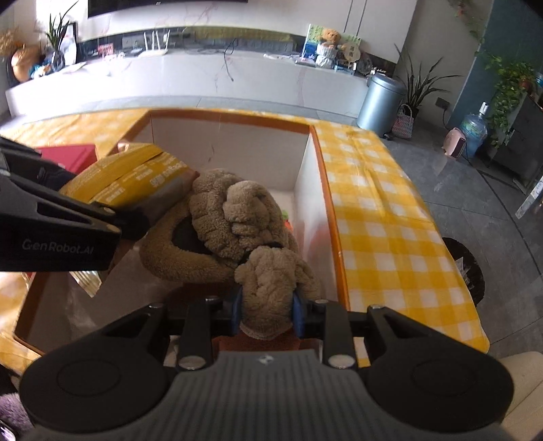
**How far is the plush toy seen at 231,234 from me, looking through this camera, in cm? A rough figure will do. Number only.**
14

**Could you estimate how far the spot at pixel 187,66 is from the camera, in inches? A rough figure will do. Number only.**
53

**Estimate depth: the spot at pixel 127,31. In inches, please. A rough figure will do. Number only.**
49

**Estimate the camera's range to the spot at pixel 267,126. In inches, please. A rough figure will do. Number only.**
11

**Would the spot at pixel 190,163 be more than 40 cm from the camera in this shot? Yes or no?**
No.

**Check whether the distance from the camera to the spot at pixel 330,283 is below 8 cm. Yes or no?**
No.

